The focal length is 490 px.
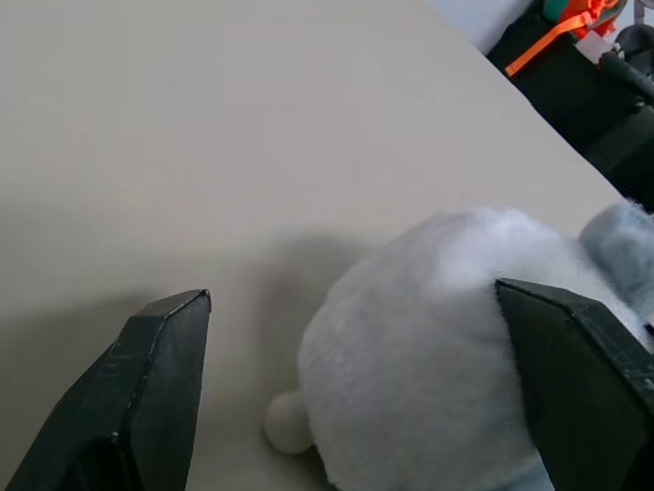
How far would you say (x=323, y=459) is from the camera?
0.348 ft

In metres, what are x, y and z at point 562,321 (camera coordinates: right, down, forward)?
(0.038, 0.012, 0.081)

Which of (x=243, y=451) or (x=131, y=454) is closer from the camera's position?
(x=131, y=454)

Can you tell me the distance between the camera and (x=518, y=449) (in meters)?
0.093

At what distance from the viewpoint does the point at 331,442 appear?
0.104 meters

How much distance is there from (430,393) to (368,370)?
0.044 ft

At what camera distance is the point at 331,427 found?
10.4cm

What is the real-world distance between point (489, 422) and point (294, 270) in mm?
79

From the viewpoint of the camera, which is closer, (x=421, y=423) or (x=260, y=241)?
(x=421, y=423)

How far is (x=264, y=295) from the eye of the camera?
0.142m

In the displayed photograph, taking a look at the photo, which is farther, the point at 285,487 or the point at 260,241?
the point at 260,241

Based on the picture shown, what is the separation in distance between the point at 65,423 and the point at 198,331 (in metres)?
0.035

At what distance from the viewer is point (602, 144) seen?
1.007 m

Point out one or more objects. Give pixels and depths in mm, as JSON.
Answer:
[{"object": "ball", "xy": [439, 367], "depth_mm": 99}]

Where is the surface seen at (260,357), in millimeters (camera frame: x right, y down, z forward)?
(-18, 30, 128)

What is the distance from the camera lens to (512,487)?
0.096 metres

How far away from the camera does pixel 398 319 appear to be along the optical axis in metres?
0.106

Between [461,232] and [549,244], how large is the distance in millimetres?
23
